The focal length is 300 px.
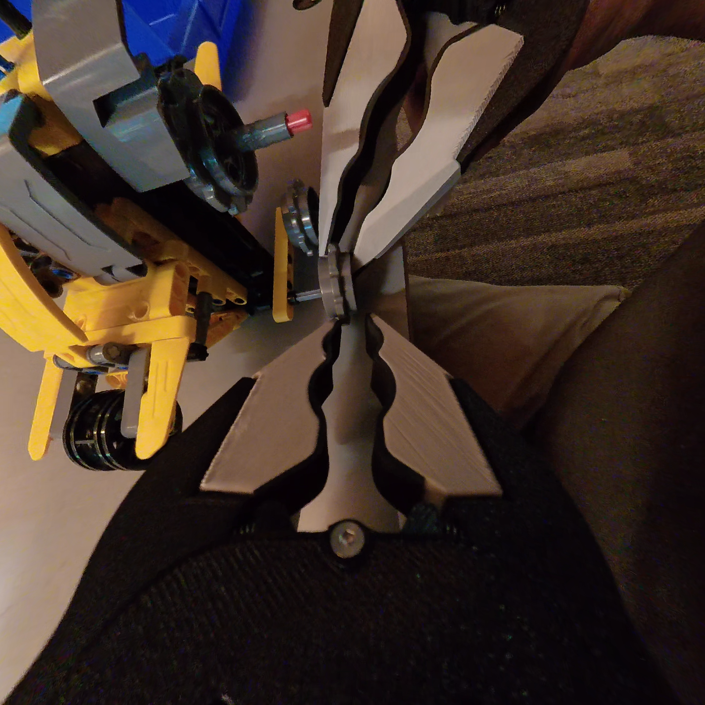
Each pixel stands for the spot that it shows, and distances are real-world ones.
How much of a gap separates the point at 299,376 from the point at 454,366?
0.712 feet

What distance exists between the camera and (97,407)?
105 millimetres

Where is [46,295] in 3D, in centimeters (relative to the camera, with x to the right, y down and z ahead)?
(-8.7, -1.6, 8.4)

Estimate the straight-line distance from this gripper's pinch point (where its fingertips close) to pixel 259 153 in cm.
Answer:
17.1

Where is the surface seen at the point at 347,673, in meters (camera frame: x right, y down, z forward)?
(-0.001, 0.042, 0.039)

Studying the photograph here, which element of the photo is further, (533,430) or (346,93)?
(533,430)

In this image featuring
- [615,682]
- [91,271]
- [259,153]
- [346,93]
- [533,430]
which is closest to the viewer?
[615,682]

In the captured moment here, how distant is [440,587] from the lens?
0.152 feet

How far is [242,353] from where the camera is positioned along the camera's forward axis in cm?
18.0

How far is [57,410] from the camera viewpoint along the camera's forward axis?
0.106m

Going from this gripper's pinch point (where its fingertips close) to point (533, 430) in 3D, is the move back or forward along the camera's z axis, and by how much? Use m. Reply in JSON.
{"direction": "forward", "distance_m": 0.052}

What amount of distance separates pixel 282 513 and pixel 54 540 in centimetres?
22.0

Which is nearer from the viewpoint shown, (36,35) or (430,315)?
(36,35)

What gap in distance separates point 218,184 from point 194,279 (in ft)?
0.171

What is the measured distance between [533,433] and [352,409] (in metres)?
0.126

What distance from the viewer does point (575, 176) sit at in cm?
89.9

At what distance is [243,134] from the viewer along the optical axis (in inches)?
3.80

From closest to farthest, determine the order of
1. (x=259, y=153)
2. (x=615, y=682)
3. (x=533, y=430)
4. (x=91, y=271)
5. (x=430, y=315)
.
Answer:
1. (x=615, y=682)
2. (x=91, y=271)
3. (x=533, y=430)
4. (x=259, y=153)
5. (x=430, y=315)

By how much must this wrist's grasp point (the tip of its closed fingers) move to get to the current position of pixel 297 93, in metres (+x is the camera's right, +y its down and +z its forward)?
(-0.043, -0.189, 0.080)

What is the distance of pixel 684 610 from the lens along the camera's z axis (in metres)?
0.085

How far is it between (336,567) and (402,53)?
0.168m

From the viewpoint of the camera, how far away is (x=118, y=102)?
70 millimetres

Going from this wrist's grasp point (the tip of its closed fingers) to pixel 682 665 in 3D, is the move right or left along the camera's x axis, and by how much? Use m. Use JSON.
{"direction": "right", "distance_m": 0.095}

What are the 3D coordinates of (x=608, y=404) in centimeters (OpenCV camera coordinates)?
(10.6, 2.2, 12.3)

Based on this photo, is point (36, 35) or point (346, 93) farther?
point (346, 93)

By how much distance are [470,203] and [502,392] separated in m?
0.914

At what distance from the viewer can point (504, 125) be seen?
0.364ft
